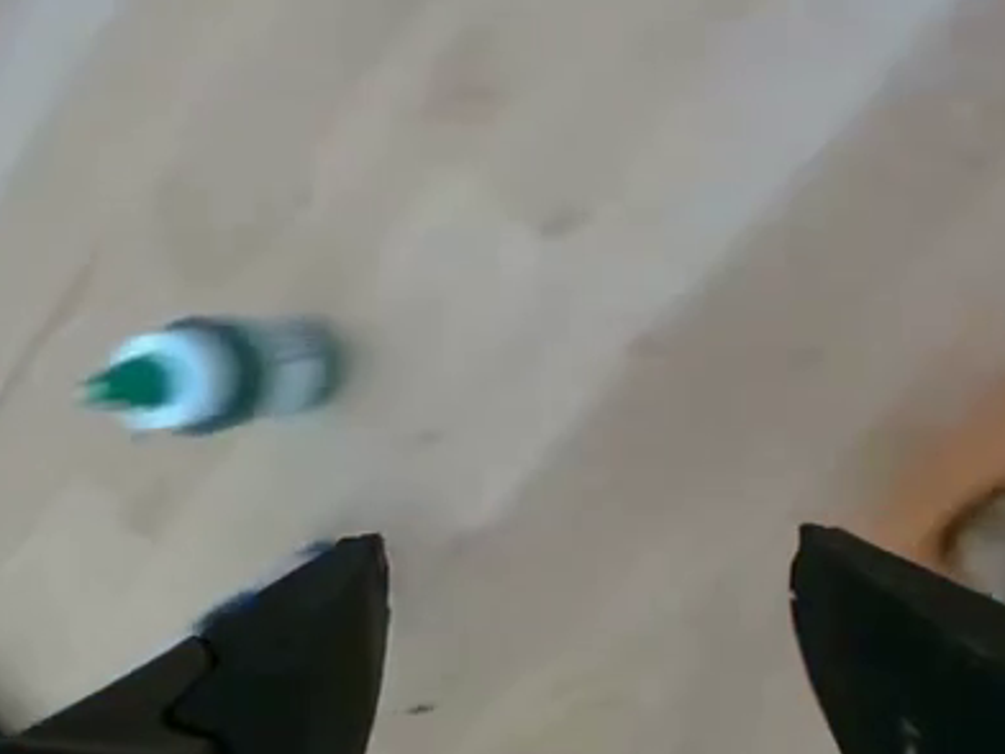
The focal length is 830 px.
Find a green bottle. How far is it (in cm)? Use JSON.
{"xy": [211, 373], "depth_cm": 23.2}
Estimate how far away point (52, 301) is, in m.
0.333
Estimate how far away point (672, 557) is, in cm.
30.1
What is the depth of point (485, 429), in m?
0.307
